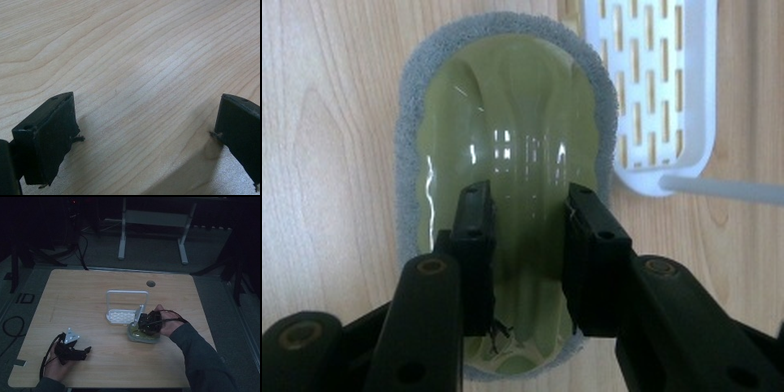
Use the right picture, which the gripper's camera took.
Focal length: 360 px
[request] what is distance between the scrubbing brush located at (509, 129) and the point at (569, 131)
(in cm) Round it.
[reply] ~2 cm
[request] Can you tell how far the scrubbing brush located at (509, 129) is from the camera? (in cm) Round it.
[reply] Close to 9 cm.
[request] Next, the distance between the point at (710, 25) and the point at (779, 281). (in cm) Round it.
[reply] Straight line: 18 cm.
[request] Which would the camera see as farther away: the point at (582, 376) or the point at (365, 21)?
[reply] The point at (582, 376) is the farther one.
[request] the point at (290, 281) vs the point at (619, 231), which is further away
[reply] The point at (290, 281).
